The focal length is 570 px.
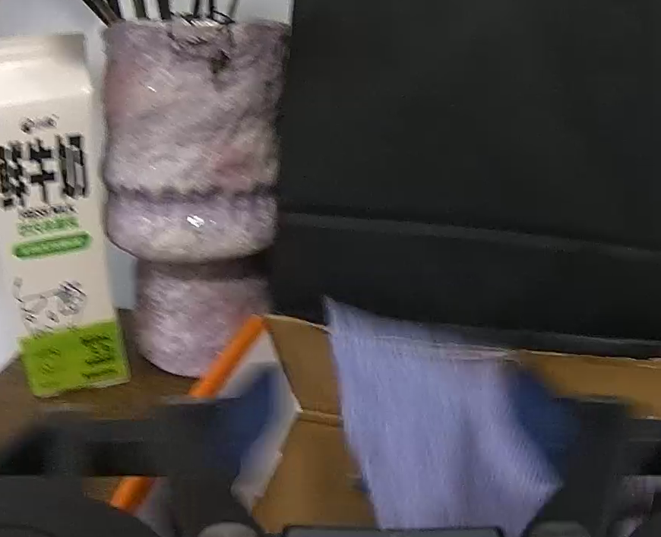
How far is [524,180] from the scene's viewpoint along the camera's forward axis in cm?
30.2

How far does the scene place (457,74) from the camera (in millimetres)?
290

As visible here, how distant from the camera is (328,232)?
33.4 centimetres

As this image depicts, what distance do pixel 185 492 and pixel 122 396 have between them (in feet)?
1.052

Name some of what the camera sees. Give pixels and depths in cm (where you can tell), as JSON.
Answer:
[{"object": "vase", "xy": [193, 182], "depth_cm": 32.2}, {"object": "orange-rimmed box", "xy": [589, 383]}, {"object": "milk carton", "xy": [52, 213], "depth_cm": 31.7}, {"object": "lavender cloth", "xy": [436, 409]}, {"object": "black bag", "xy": [496, 106], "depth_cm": 29.1}]

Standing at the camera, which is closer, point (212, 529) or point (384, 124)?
point (212, 529)

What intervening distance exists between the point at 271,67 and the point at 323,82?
0.038m

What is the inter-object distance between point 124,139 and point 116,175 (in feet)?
0.078

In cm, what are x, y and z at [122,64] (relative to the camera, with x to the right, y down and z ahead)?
(-12.6, -11.7, 30.5)

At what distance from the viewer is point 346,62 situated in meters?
0.299

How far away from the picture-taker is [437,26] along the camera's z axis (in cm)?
28.3

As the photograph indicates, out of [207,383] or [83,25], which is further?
[83,25]

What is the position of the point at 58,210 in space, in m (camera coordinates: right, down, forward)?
(-0.168, -0.033, 0.318)

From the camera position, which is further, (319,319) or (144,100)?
(319,319)

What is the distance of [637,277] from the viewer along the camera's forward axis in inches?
11.98

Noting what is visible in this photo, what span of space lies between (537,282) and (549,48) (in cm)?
13.6

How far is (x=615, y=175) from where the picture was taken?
0.942 feet

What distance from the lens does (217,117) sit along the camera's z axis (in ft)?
1.032
